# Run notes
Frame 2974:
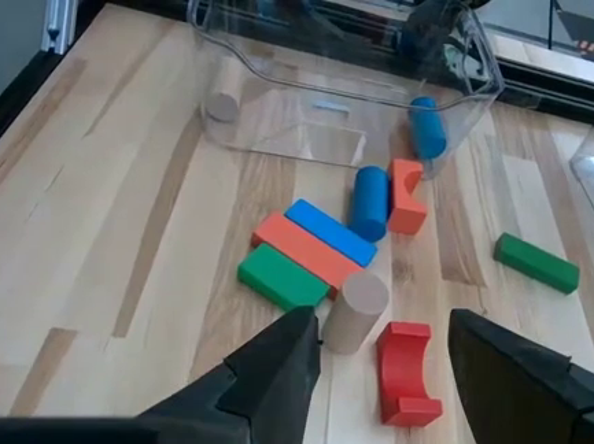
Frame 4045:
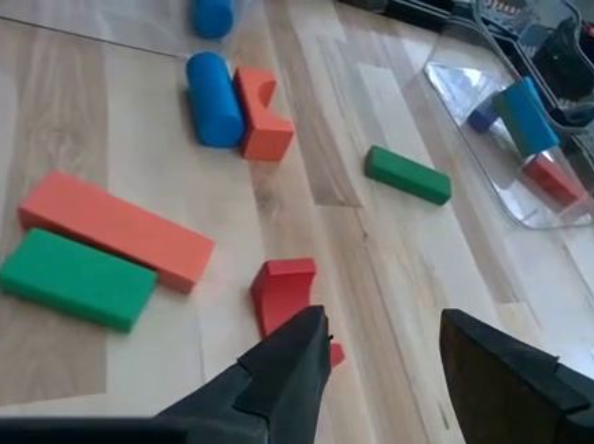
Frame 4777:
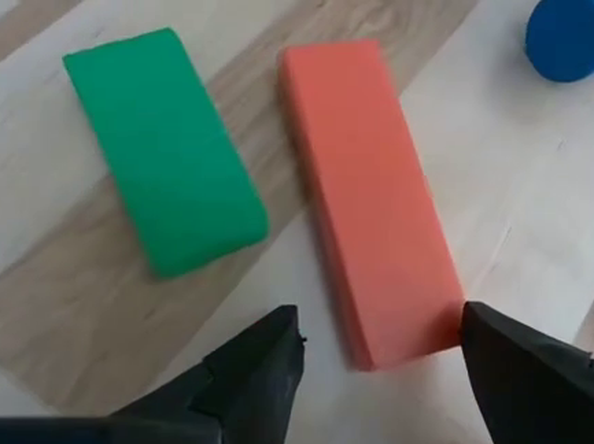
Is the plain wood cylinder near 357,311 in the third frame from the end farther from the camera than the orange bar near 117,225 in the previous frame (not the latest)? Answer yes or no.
yes
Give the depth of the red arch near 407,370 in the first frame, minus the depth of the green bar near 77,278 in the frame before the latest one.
0.096 m
